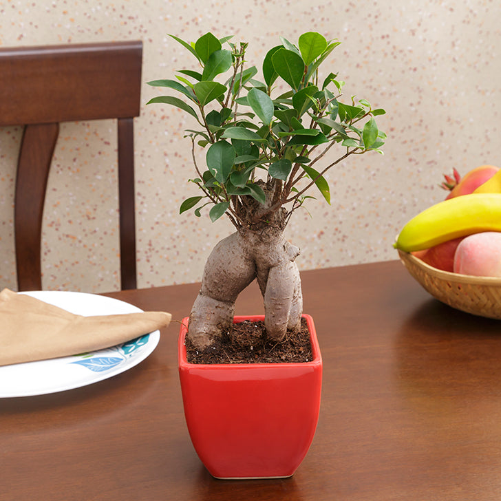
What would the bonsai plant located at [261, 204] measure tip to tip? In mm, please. Approximately 339 mm.
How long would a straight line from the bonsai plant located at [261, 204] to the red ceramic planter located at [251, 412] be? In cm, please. Approximately 16.0 cm.
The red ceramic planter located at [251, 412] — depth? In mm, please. Approximately 704 mm.
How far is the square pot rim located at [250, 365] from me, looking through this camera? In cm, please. Approximately 69.3 cm.
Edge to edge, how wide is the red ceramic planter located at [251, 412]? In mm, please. Approximately 103 mm.
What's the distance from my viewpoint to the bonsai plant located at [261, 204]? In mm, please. Approximately 708 mm.
